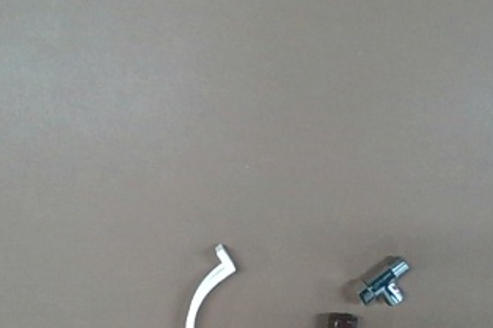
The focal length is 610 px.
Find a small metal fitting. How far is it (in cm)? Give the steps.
Pixel: (380, 280)
Endpoints: (380, 297), (388, 257)
Span in pixels = sqrt((388 - 380)^2 + (297 - 257)^2) = 41 px
True span ≈ 4.4 cm
Distance from the camera = focal length * true span / span in pixels = 610 * 4.4 / 41 = 65.5 cm
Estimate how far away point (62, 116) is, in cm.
59.5
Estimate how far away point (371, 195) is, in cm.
61.4
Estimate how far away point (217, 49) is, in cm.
58.9
